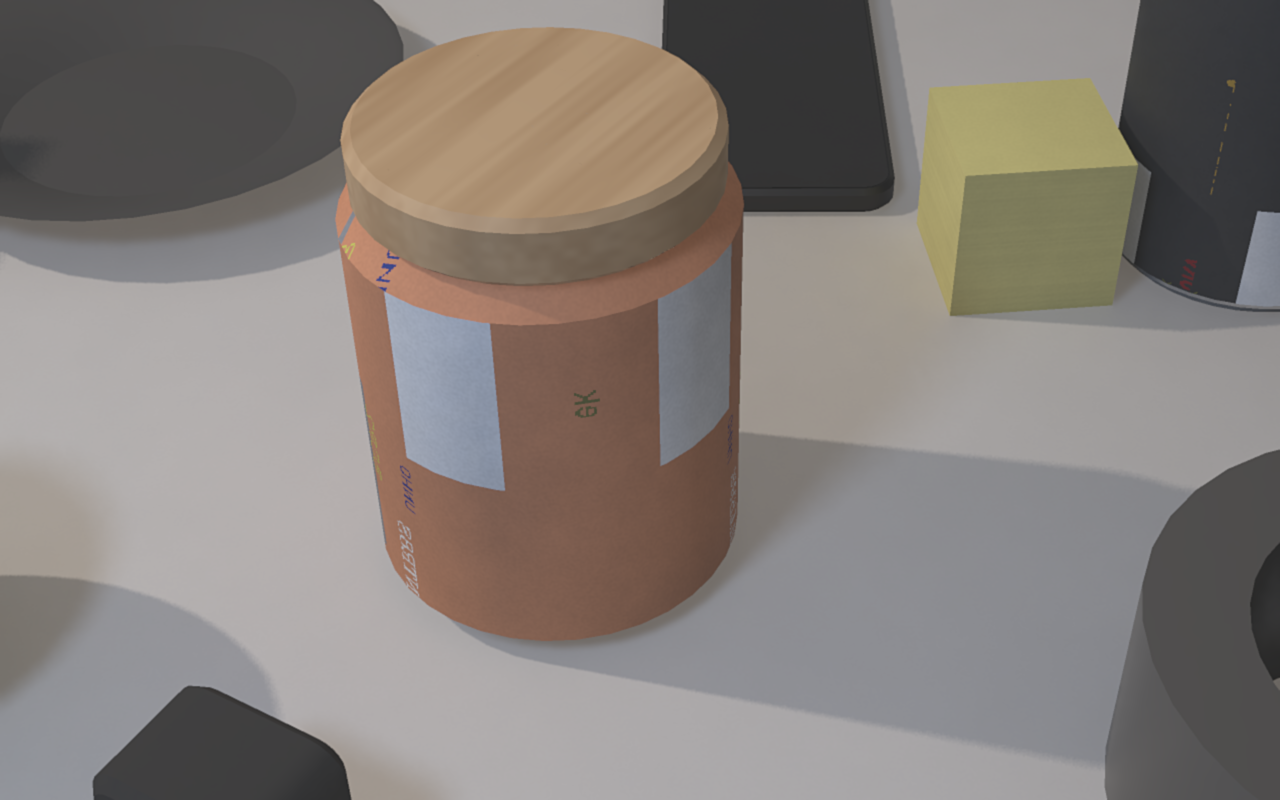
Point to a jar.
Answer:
[547,326]

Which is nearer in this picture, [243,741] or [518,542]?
[243,741]

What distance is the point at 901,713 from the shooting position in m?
0.376

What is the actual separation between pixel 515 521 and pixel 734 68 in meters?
0.248

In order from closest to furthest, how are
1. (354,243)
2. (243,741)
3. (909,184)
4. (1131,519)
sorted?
1. (243,741)
2. (354,243)
3. (1131,519)
4. (909,184)

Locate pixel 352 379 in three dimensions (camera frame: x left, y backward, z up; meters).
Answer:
(0.074, -0.465, 0.005)

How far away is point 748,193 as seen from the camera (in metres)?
0.515

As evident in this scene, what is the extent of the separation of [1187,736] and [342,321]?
0.846ft

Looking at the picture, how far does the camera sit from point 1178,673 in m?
0.320

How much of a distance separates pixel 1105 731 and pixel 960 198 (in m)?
0.149

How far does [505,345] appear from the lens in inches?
13.18

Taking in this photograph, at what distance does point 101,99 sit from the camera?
1.868 ft

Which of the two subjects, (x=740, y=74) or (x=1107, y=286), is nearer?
(x=1107, y=286)

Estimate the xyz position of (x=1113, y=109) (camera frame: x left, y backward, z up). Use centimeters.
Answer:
(-14.7, -56.1, 9.0)

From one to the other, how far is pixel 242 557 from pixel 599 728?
3.86 inches

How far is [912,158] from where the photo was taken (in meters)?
0.541

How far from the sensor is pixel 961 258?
46.9cm

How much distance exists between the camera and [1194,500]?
1.162ft
